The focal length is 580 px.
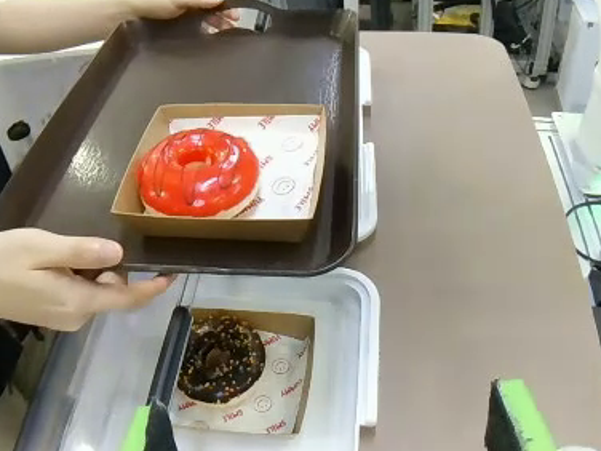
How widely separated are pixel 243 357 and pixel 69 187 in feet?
0.745

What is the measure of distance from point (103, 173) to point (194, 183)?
0.137 meters

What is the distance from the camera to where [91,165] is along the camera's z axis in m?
0.507

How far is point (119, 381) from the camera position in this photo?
55.0 centimetres

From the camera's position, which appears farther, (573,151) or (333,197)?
(573,151)

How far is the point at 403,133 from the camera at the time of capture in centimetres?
82.0

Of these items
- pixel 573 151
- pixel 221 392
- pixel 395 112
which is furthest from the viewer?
pixel 573 151

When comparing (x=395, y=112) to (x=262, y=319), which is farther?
(x=395, y=112)

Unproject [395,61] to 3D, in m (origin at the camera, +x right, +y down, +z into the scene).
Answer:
(0.165, -0.283, 0.966)

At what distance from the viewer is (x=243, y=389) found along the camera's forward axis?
0.518 meters

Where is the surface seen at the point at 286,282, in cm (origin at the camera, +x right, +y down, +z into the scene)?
(-1.4, 6.1, 62.0)

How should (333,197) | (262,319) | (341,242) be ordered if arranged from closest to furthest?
(341,242) → (333,197) → (262,319)

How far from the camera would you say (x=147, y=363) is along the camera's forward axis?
0.564 metres

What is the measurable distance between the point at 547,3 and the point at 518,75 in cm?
39.9

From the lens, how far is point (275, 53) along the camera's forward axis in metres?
0.613

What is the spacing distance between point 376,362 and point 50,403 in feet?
1.055

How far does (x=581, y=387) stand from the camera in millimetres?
526

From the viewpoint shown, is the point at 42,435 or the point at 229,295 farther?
the point at 229,295

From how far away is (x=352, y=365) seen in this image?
21.69 inches

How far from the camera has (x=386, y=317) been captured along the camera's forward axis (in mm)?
602

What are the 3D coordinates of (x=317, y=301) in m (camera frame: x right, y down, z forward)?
(0.018, 0.080, 0.606)

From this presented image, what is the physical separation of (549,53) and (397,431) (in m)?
2.281

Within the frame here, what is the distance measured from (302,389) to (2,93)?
1.109m
